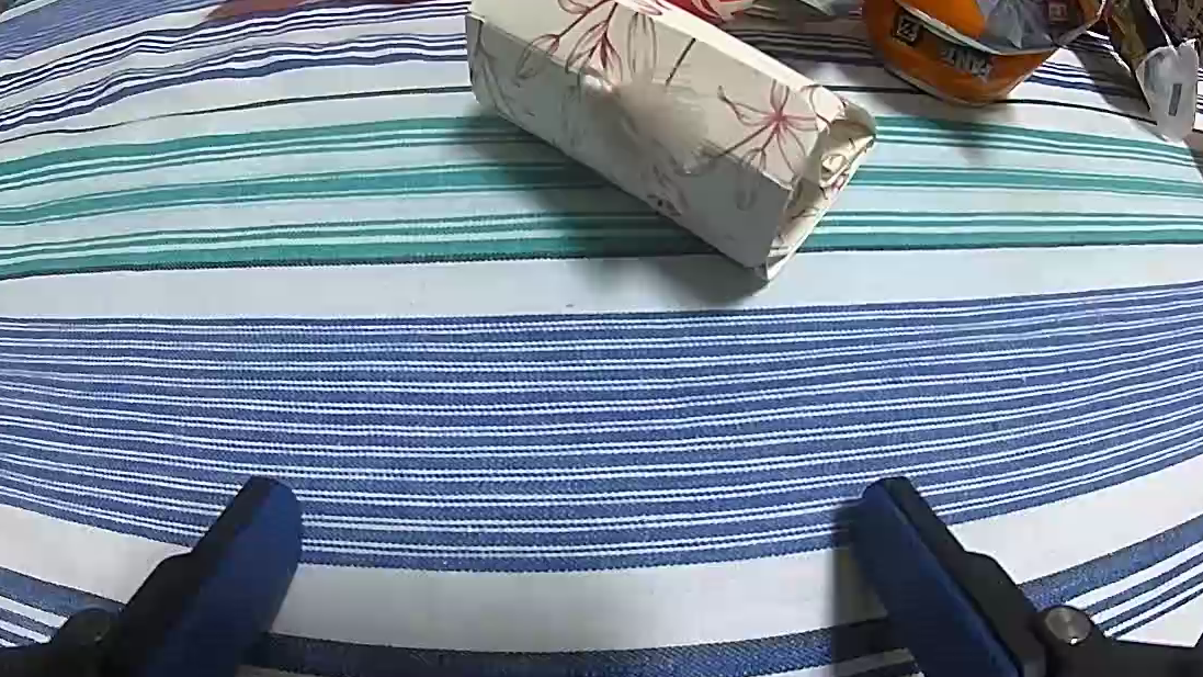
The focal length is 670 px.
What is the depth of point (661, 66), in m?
0.115
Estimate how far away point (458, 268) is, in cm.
14.5
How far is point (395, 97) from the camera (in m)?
0.180
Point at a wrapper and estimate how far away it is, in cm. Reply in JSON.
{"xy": [685, 115], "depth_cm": 11.2}
